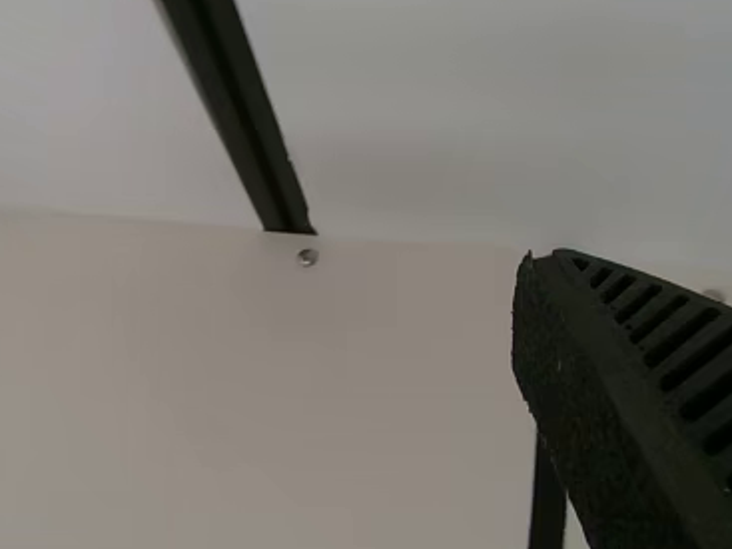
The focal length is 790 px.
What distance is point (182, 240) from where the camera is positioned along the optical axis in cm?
56.8

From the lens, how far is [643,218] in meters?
0.466

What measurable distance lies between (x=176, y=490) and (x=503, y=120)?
29.1 centimetres

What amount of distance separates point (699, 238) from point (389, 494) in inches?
9.24

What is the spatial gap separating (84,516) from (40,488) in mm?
38

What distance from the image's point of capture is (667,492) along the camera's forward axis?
73mm

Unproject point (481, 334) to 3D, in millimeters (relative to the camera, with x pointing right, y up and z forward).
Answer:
(72, -37, 502)

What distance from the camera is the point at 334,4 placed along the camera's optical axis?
13.95 inches

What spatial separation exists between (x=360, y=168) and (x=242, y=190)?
94 millimetres

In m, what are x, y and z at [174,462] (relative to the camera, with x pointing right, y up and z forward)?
(-0.120, -0.117, 0.489)

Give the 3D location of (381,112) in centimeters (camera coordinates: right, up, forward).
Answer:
(0.8, 8.7, 41.9)

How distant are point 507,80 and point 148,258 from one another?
0.303 metres

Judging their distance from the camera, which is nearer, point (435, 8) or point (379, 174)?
point (435, 8)

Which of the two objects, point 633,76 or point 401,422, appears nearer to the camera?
point 633,76

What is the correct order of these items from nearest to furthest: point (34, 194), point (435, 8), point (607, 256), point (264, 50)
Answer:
point (435, 8)
point (264, 50)
point (607, 256)
point (34, 194)

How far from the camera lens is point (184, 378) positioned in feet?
1.690

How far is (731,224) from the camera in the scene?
0.457 meters

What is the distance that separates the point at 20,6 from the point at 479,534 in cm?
37.8

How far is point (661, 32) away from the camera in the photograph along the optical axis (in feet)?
1.110

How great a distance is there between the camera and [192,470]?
0.485 meters

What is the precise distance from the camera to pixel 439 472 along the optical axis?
0.465 metres

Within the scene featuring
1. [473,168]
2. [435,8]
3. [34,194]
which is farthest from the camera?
[34,194]

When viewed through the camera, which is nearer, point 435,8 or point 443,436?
point 435,8
